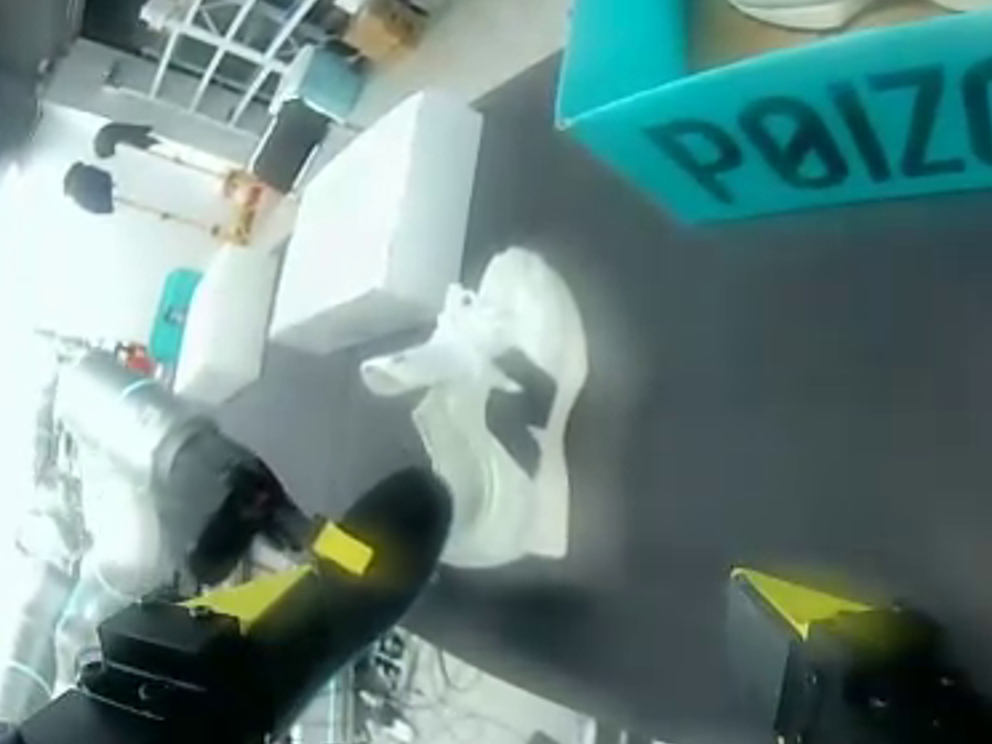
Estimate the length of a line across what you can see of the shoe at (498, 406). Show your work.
Actual size ≈ 24.9 cm
Opposite edges: (448, 294), (564, 555)
Size in the image = √((564 - 448)² + (555 - 294)²) = 286 px
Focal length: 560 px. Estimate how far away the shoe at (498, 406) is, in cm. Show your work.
Distance = focal length · actual size / size in the image = 560 · 24.9 / 286 = 48.8 cm
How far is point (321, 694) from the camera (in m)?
1.779
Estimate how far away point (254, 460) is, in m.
0.397
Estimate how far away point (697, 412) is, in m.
0.404
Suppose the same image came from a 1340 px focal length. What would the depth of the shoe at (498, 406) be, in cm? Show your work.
Distance = focal length · actual size / size in the image = 1340 · 24.9 / 286 = 116.7 cm
